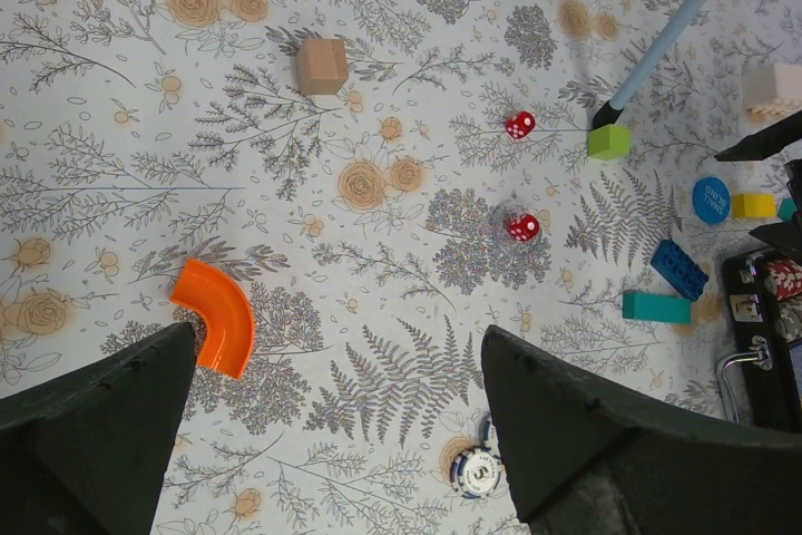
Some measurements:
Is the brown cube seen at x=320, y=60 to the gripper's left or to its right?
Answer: Left.
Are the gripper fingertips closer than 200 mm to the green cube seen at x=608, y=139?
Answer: Nope.
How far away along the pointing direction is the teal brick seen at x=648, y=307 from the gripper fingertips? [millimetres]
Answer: Around 187 mm.
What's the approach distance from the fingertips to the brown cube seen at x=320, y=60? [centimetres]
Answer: Around 25.6 cm.
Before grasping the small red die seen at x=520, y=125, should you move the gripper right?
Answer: Yep.
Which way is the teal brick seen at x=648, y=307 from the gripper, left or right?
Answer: Right.
